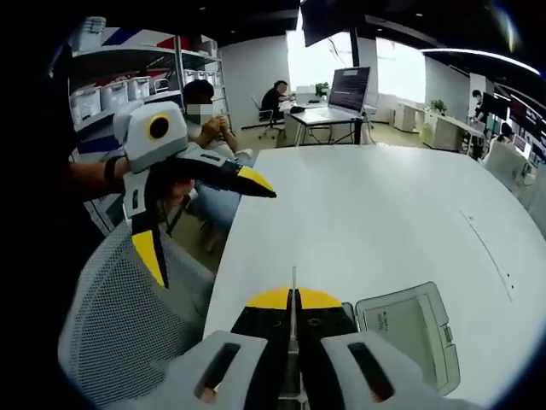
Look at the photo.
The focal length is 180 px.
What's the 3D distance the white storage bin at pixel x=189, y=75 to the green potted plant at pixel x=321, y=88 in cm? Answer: 190.5 cm
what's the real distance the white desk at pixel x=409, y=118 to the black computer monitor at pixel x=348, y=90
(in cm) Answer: 407.5 cm
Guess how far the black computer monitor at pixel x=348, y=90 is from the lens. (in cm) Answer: 69.0 cm
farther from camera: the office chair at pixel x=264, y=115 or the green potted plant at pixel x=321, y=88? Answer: the office chair
